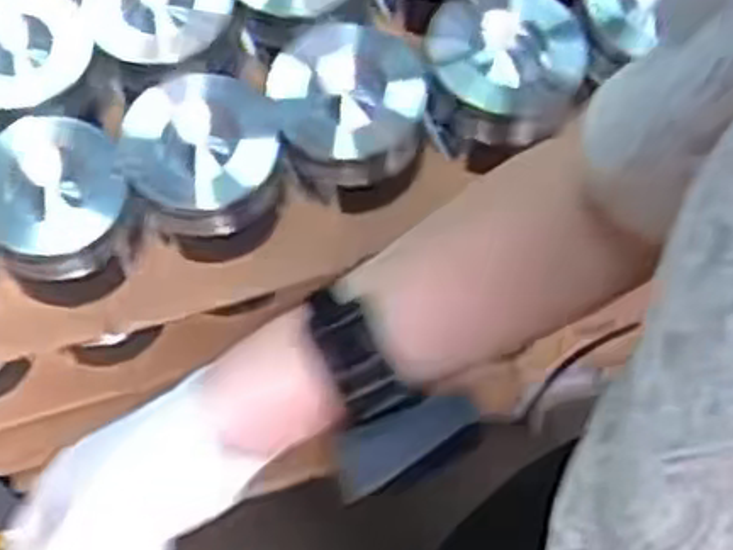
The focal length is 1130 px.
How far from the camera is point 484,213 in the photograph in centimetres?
51.6

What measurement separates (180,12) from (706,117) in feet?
1.916

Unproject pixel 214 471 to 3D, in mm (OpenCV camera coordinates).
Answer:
(-76, 98, 560)

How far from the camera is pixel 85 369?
94.5 centimetres

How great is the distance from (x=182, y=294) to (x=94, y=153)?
13.4 centimetres

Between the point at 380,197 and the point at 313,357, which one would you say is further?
the point at 380,197

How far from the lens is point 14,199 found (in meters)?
0.791

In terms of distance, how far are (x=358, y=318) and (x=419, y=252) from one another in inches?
1.72

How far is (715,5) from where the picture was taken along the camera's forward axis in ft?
1.238

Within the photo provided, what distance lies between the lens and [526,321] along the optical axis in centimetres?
51.5

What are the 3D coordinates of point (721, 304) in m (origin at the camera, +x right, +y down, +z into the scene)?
(0.101, 0.008, 0.329)

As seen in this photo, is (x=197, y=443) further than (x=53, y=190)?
No

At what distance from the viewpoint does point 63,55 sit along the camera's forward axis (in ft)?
2.848

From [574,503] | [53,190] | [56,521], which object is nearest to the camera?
[574,503]

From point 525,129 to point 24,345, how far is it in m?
0.416

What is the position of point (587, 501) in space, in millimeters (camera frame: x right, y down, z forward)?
(94, 97, 489)

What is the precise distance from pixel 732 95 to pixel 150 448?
0.325 metres

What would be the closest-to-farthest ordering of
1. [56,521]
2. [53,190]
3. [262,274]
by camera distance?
[56,521] < [53,190] < [262,274]

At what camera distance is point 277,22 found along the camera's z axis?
2.897ft

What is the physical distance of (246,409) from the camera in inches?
20.34

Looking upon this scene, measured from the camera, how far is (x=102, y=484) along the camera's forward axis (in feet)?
1.805

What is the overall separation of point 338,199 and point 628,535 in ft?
1.827

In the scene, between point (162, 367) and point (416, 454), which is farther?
point (162, 367)
